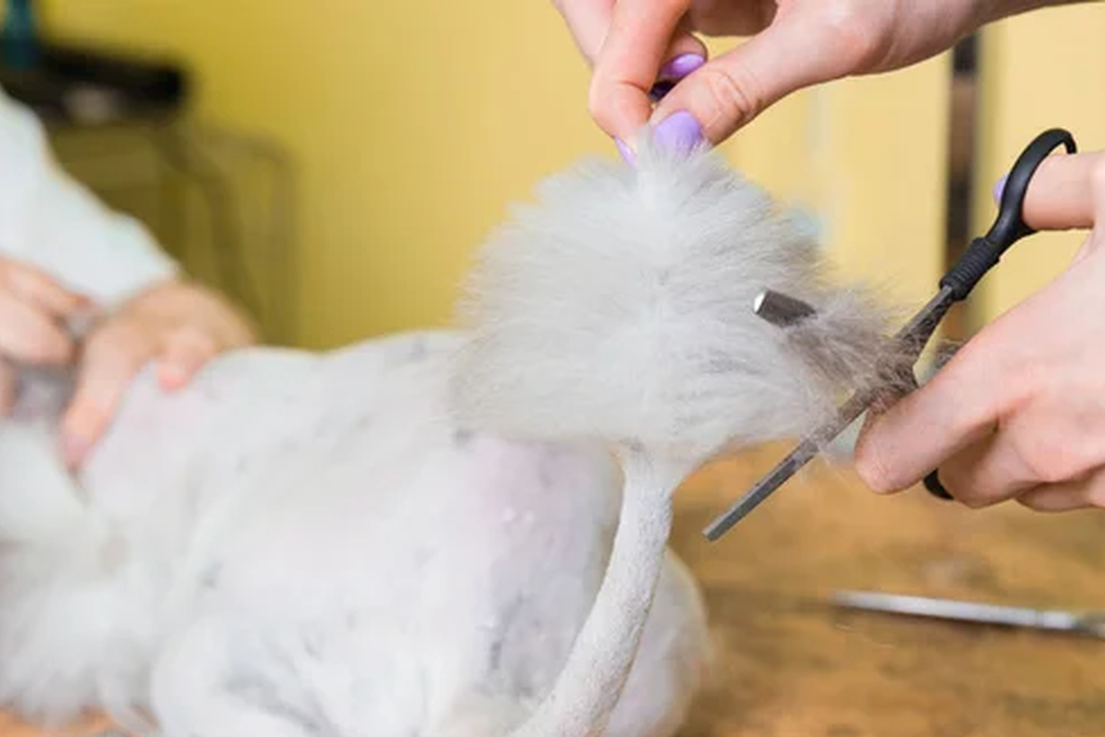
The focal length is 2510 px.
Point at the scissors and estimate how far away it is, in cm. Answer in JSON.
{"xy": [911, 328], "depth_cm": 77.7}
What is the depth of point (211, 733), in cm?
94.5
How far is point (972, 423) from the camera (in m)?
0.811
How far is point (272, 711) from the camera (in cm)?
94.0
